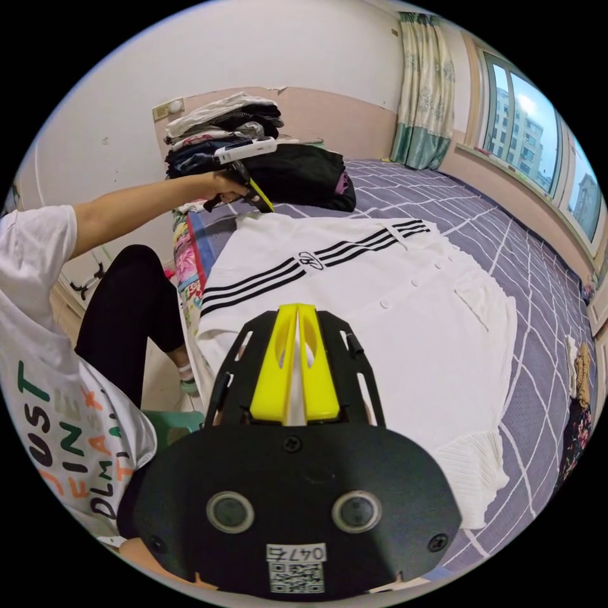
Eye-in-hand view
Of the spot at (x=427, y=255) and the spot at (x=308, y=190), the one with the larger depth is the spot at (x=308, y=190).
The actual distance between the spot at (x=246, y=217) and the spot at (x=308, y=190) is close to 7.9 inches.
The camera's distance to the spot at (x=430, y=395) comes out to 7.3 inches.
